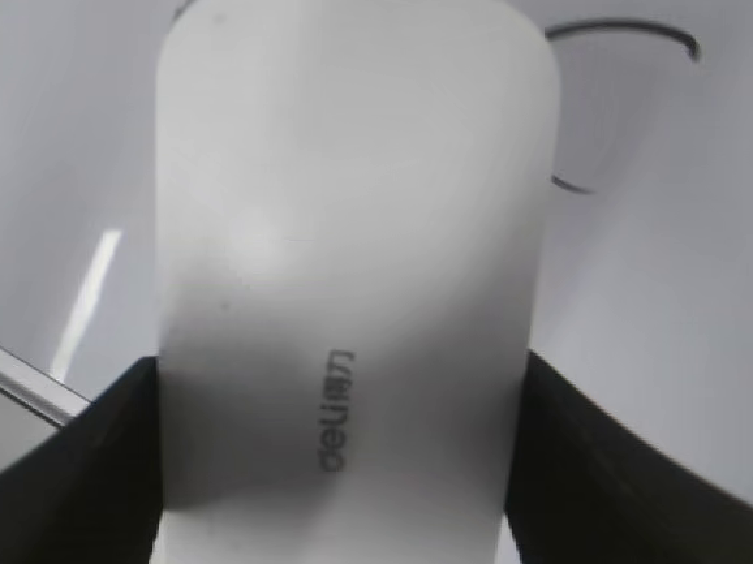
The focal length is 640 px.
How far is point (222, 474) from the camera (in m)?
0.115
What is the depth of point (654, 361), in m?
0.238
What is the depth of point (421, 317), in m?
0.109
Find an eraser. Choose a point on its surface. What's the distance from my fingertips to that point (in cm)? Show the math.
Where the fingertips would meet: pixel (333, 394), depth ≈ 12.1 cm
Eraser: pixel (349, 232), depth ≈ 10.6 cm
Ahead = object depth − fingertip depth = 10.6 − 12.1 = -1.5 cm
Right of the fingertips ≈ 0.3 cm
Down from the fingertips ≈ -3.0 cm
Total distance = √(ahead² + right² + down²) = √((-1.5)² + 0.3² + (-3.0)²) = 3.4 cm
